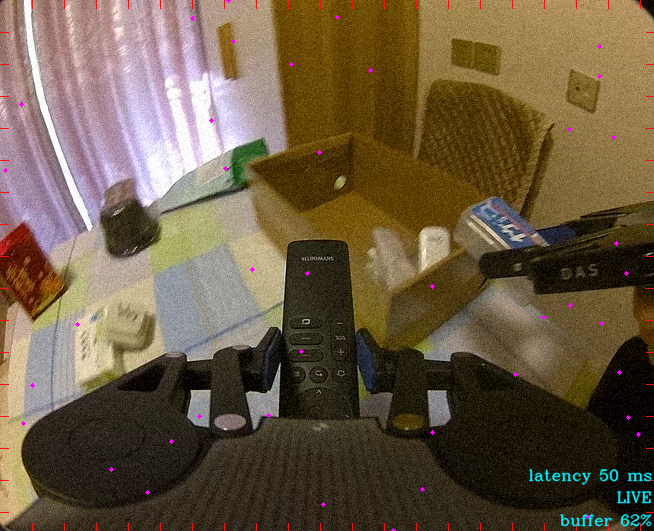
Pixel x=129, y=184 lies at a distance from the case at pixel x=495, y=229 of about 25.6 in.
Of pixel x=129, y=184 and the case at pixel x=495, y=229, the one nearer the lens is the case at pixel x=495, y=229.
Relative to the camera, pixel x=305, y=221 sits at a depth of 12.6 in.
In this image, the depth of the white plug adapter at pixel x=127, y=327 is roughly 13.2 in.
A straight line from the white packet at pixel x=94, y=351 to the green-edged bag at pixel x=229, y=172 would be 17.6 in long.
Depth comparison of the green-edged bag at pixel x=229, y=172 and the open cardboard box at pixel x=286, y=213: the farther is the green-edged bag.
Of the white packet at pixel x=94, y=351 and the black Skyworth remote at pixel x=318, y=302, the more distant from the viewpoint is the white packet.
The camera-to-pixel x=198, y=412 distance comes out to 11.4 in.
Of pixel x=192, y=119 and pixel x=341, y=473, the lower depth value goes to pixel x=341, y=473.
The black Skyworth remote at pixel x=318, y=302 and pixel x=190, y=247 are 16.4 in apart.
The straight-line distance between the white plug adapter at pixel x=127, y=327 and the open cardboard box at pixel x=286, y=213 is 10.2 in.
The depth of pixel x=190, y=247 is 20.0 in.
